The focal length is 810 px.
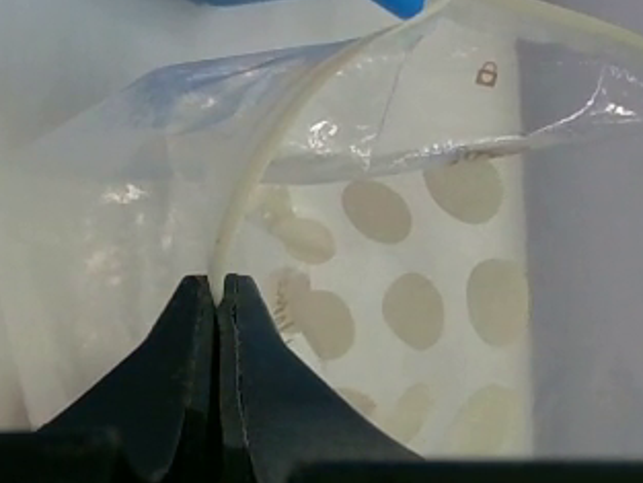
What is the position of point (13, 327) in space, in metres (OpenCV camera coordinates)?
(-0.128, 0.036, 0.323)

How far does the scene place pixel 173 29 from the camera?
16.27 inches

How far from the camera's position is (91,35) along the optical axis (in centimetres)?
36.7

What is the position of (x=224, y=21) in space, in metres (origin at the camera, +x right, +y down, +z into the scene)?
(-0.055, -0.125, 0.448)

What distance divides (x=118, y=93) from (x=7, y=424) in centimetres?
16.1

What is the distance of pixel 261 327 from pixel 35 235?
242 mm

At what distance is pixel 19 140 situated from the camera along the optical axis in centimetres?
33.0

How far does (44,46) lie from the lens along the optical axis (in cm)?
34.3

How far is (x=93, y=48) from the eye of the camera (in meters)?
0.366

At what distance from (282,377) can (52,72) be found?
290mm

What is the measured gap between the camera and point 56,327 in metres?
0.330

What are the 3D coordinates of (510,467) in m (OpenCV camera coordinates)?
(0.008, 0.010, 0.036)

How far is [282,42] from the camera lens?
49.2cm

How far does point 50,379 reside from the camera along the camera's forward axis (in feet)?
1.087

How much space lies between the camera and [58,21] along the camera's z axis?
1.151ft
